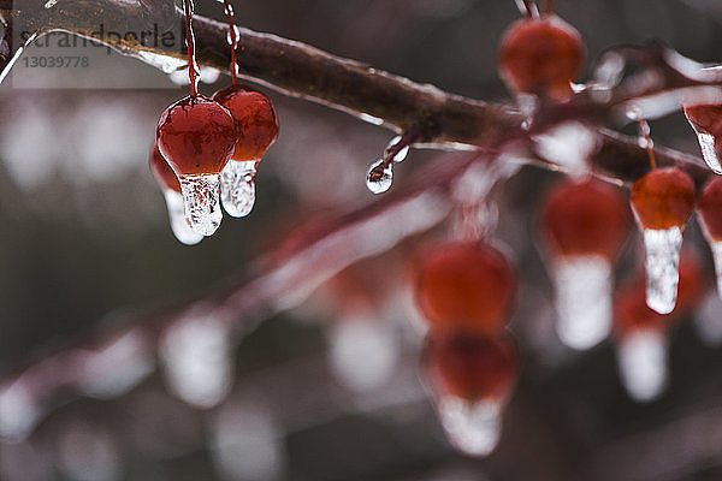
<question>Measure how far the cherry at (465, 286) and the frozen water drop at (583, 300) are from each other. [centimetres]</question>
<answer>1.4 centimeters</answer>
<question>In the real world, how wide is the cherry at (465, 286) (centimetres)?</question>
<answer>1.0 centimeters</answer>
